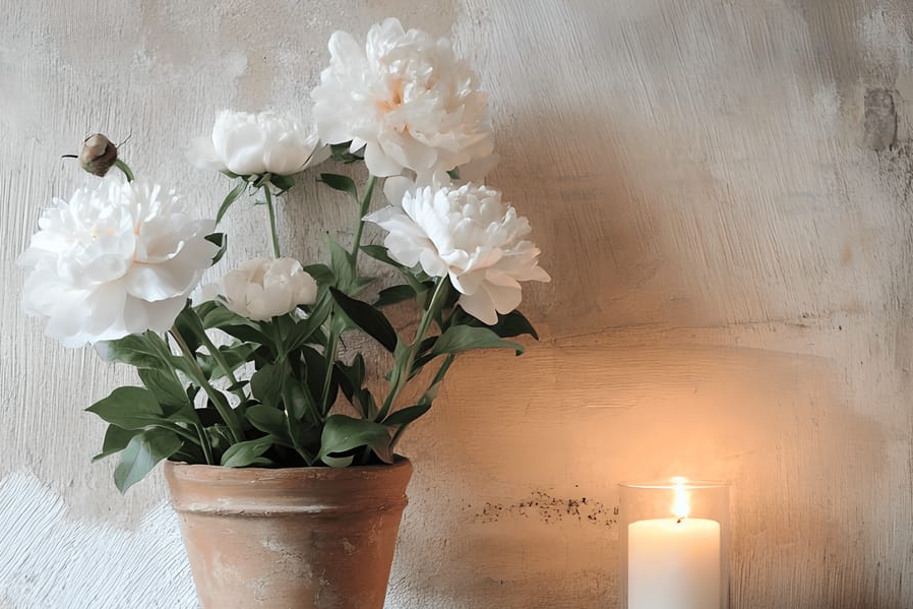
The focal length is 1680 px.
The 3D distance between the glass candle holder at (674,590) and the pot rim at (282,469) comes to 28.2 cm.
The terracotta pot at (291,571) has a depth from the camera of 111.2 cm.
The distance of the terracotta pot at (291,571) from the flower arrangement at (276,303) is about 17.8 cm.
